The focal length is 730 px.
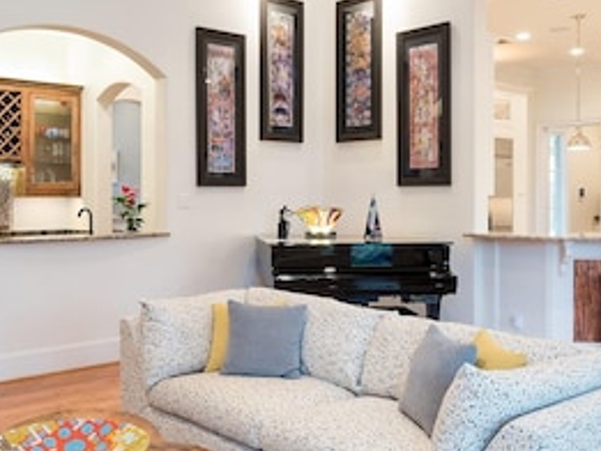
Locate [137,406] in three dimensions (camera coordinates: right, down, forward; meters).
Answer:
(-0.86, 0.94, 3.77)

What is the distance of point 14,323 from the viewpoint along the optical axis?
513 cm

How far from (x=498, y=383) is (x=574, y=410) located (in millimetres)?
241

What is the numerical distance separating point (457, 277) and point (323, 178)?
5.65 ft

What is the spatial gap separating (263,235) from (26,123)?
3004 millimetres

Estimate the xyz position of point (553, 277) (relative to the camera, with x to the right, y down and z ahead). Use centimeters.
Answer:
(189, 39, 568)

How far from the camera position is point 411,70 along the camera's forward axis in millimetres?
6200

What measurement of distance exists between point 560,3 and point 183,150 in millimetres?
4038

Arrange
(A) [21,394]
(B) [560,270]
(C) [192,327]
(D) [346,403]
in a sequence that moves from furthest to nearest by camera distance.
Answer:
1. (B) [560,270]
2. (A) [21,394]
3. (C) [192,327]
4. (D) [346,403]

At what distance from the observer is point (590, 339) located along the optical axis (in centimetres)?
583

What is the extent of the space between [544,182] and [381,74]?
5.11 meters

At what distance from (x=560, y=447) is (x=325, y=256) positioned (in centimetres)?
333

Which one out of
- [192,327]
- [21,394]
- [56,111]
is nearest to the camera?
[192,327]

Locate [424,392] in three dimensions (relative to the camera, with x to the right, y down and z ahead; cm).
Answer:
(46, 63, 282)

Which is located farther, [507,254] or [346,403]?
[507,254]

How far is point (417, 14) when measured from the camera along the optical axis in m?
6.16

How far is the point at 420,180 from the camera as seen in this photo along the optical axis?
6.18 m

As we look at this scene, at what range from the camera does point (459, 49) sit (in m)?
5.89

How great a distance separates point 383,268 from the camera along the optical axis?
18.0ft

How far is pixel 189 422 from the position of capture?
3.39 m

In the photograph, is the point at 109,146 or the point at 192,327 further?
the point at 109,146

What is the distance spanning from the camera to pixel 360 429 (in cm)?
278

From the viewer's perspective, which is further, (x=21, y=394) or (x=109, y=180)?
(x=109, y=180)
